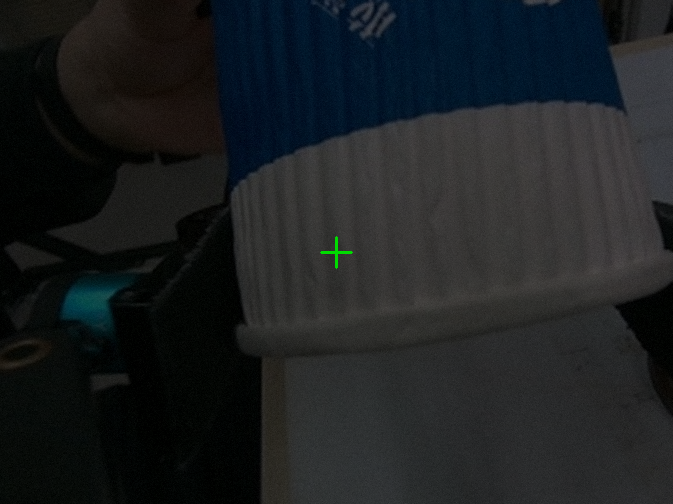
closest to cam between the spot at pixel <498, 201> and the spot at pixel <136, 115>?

The spot at pixel <498, 201>.

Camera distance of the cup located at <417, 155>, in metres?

0.065 m.

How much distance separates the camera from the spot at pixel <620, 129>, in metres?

0.071 m.

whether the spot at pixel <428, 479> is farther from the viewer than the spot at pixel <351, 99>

Yes.

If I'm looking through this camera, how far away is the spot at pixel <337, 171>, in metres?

0.069 m.

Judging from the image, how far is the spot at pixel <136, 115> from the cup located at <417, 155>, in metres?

0.195 m.

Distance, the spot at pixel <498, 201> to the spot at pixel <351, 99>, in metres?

0.024 m.

